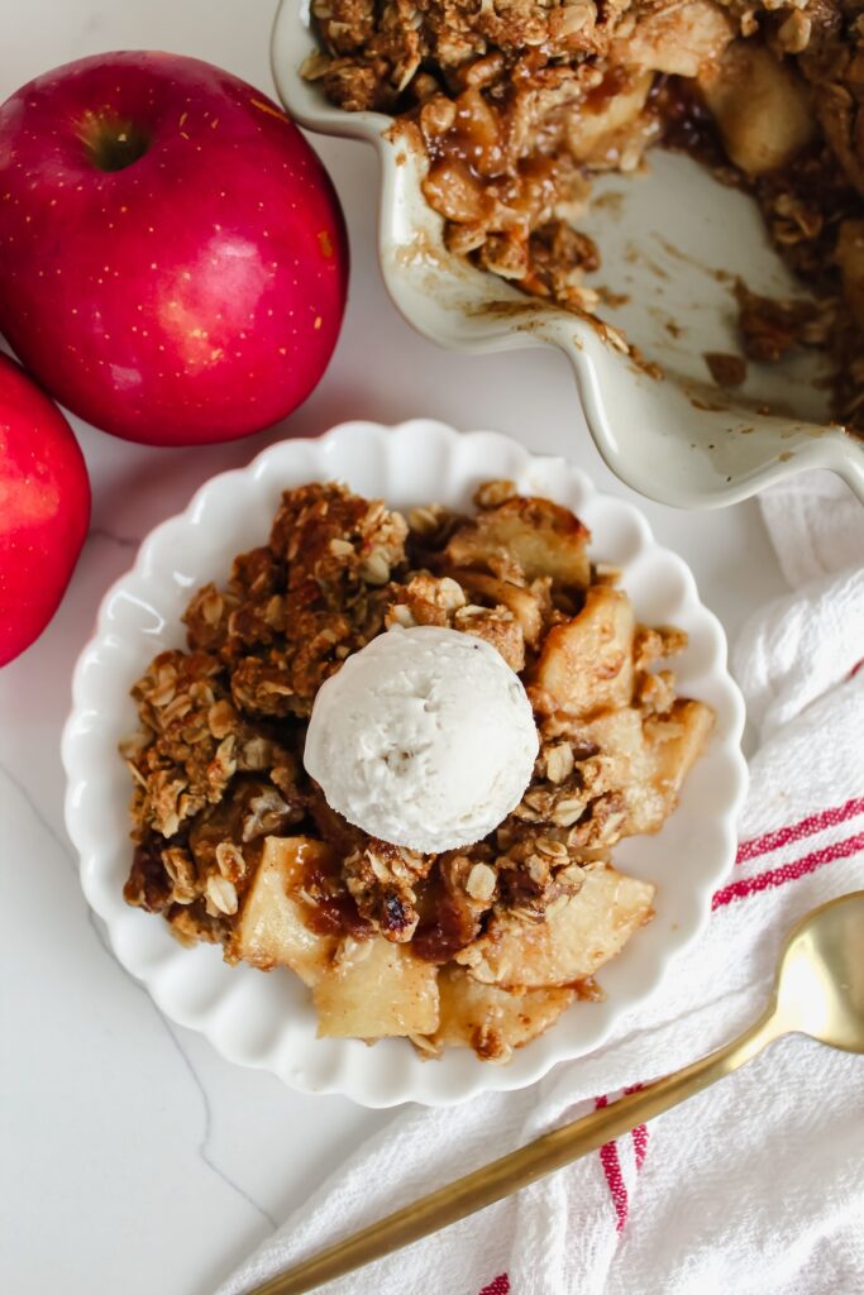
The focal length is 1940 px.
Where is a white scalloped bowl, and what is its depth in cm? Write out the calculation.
Position in the image: (280, 995)
Opposite edges: (280, 1074), (487, 431)
Size in the image = sqrt((487 - 280)^2 + (1074 - 431)^2) = 675 px
Real size: about 16.0 cm
Depth = focal length * real size / size in the image = 1940 * 16.0 / 675 = 46.0 cm
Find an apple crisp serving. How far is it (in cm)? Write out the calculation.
Position in the image: (349, 880)
Opposite edges: (240, 959), (588, 534)
Size in the image = sqrt((588 - 240)^2 + (959 - 534)^2) = 549 px
Real size: about 12.4 cm
Depth = focal length * real size / size in the image = 1940 * 12.4 / 549 = 43.8 cm
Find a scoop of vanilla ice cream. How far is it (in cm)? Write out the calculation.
Position in the image: (423, 740)
Opposite edges: (306, 740), (536, 737)
Size in the image = sqrt((536 - 306)^2 + (740 - 737)^2) = 230 px
Real size: about 4.8 cm
Depth = focal length * real size / size in the image = 1940 * 4.8 / 230 = 40.5 cm
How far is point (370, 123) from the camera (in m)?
0.424
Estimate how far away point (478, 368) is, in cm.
48.6
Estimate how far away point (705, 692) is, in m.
0.462
